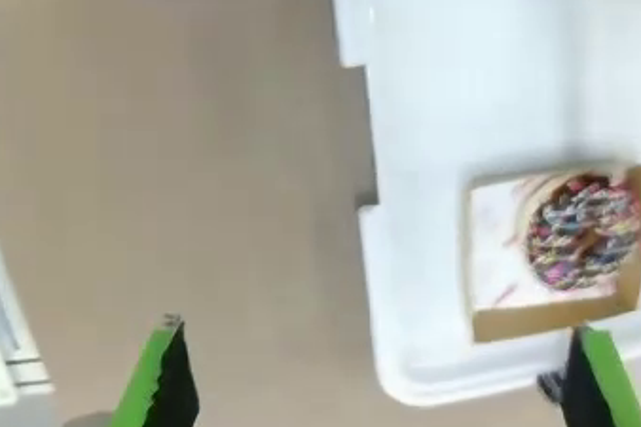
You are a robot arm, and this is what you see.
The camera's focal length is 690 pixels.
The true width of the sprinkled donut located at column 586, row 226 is 9.0 cm.
